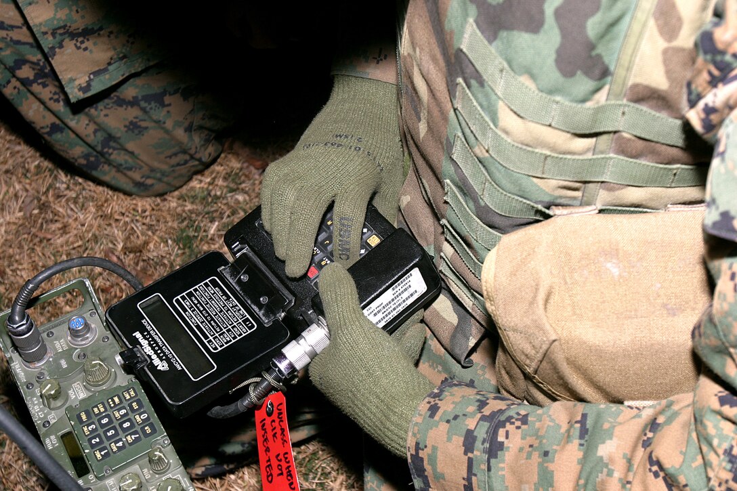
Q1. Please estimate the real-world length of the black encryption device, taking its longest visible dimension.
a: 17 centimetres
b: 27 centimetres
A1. b: 27 centimetres

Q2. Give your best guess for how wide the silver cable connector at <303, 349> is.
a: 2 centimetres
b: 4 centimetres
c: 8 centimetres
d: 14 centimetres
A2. a: 2 centimetres

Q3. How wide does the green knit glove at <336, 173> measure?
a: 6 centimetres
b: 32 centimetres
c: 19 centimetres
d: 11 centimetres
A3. d: 11 centimetres

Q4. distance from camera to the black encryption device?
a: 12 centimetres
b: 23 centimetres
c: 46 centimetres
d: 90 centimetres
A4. d: 90 centimetres

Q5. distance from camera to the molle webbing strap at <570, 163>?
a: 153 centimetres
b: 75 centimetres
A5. b: 75 centimetres

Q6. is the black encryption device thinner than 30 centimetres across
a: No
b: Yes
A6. b: Yes

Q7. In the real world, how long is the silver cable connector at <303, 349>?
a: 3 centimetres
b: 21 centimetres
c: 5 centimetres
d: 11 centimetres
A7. c: 5 centimetres

